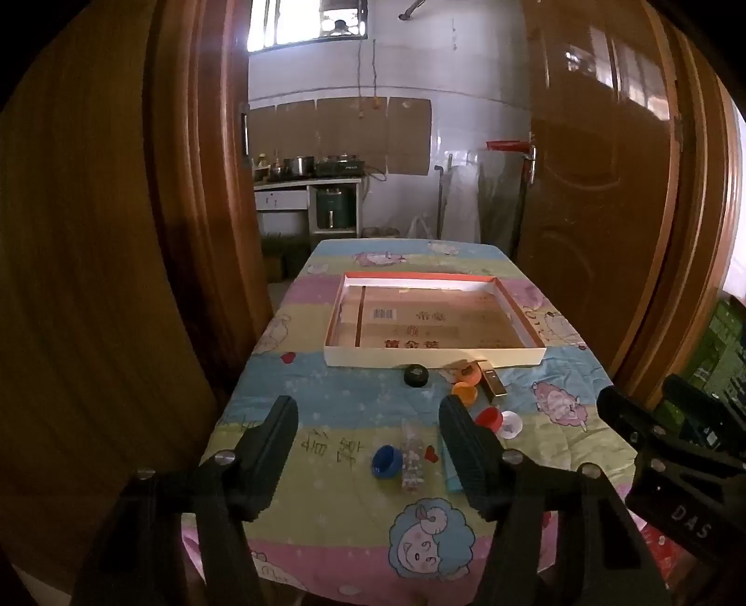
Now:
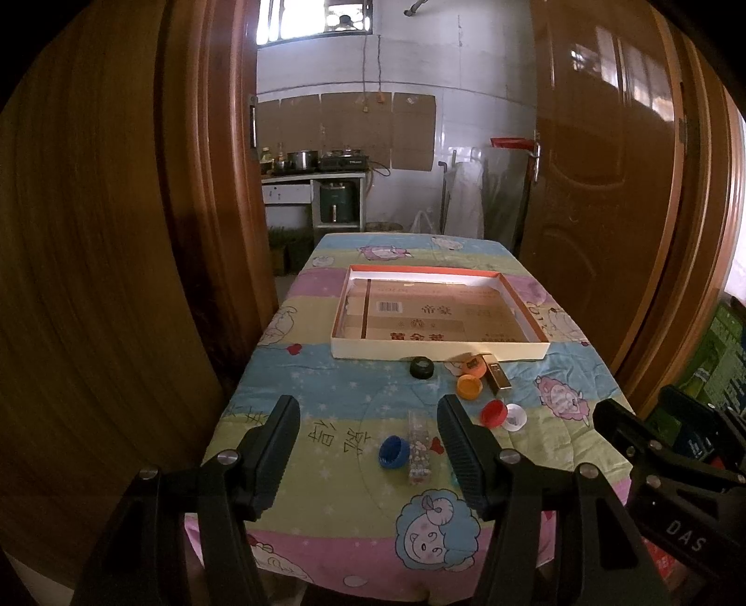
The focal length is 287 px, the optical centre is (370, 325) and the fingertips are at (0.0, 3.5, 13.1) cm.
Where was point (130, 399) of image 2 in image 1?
[123, 410]
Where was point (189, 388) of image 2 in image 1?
[181, 399]
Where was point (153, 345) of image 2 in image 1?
[144, 357]
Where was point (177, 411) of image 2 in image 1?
[171, 422]
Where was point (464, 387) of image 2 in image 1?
[459, 394]
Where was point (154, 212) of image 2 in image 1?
[143, 224]
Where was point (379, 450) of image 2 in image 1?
[372, 459]
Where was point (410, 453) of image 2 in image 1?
[403, 462]
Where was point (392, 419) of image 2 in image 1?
[385, 428]
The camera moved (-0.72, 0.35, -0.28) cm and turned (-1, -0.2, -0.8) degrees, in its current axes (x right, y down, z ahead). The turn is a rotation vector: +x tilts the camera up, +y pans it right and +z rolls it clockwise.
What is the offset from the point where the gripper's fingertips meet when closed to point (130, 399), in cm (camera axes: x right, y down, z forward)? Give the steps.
Same point in image 1: (123, 410)
Lens distortion: too large to triangulate
Estimated depth ≈ 16.3 cm
Right of the camera ≈ -19.0 cm
Down from the camera ≈ 5.9 cm
From the fingertips = (right, down, depth) - fingertips = (-19.0, 5.9, 16.3) - (0.0, 3.5, 13.1) = (-19.0, 2.4, 3.2) cm
Is that point where the fingertips would close? no
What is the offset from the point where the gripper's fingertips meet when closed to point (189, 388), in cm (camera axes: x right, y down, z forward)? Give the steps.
Same point in image 1: (181, 399)
Lens distortion: too large to triangulate
Estimated depth ≈ 24.4 cm
Right of the camera ≈ -18.3 cm
Down from the camera ≈ 6.4 cm
From the fingertips = (right, down, depth) - fingertips = (-18.3, 6.4, 24.4) - (0.0, 3.5, 13.1) = (-18.3, 2.9, 11.3) cm
Is that point where the fingertips would close? no
